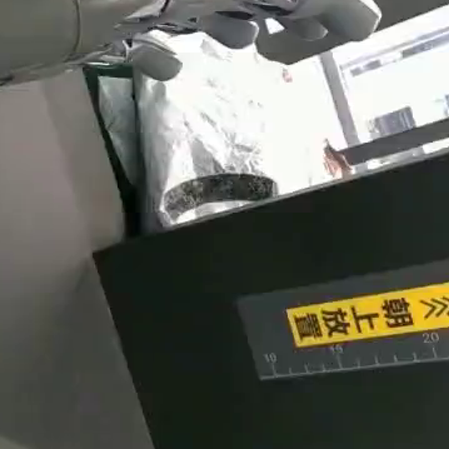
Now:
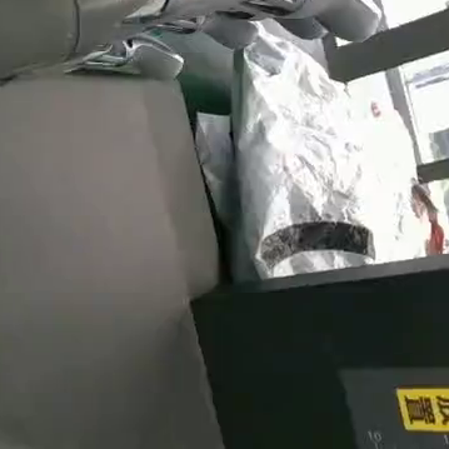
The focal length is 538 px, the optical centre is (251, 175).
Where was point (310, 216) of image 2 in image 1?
[214, 169]
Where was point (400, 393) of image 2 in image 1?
[290, 313]
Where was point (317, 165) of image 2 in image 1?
[219, 121]
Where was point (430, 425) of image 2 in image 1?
[318, 339]
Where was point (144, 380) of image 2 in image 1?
[44, 326]
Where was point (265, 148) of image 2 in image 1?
[165, 105]
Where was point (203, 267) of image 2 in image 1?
[107, 222]
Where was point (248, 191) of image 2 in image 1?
[150, 148]
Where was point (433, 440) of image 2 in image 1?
[321, 353]
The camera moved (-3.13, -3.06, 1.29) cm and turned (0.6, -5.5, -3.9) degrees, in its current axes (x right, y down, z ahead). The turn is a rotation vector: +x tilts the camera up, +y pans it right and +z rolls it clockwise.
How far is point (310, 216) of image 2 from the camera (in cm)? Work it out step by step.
Same point in image 1: (214, 169)
Lens distortion: small
Corrected for the turn = (214, 169) rotated by (-0.6, 5.5, 3.9) degrees = (266, 174)
Parallax in x = 266 − 310 = -44 px
Pixels from centre = 266 − 251 = 15 px
Depth = (focal length × move right − pixels from centre × move ahead) / parallax = (538 × (-3.13) − 15 × 1.29) / (-44) = (-1683.94 − 19.35) / (-44) = -1703.29 / (-44) = 38.7 cm
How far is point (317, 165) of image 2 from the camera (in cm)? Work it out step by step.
Same point in image 1: (219, 121)
Lens distortion: small
Corrected for the turn = (219, 121) rotated by (-0.6, 5.5, 3.9) degrees = (274, 126)
Parallax in x = 274 − 317 = -43 px
Pixels from centre = 274 − 251 = 23 px
Depth = (focal length × move right − pixels from centre × move ahead) / parallax = (538 × (-3.13) − 23 × 1.29) / (-43) = (-1683.94 − 29.67) / (-43) = -1713.61 / (-43) = 39.9 cm
